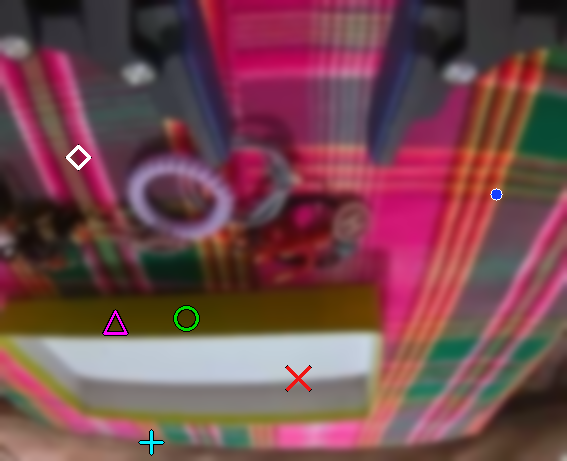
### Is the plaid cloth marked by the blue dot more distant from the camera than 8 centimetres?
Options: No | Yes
Yes

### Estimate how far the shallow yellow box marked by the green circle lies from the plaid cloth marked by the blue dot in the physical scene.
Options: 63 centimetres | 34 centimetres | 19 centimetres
19 centimetres

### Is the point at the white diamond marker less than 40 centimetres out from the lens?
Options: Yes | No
Yes

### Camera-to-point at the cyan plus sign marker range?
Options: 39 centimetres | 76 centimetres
76 centimetres

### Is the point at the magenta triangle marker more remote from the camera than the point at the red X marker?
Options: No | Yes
No

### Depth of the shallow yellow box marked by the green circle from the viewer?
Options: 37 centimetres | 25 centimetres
25 centimetres

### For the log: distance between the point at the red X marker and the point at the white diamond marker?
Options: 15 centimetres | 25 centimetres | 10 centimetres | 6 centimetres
25 centimetres

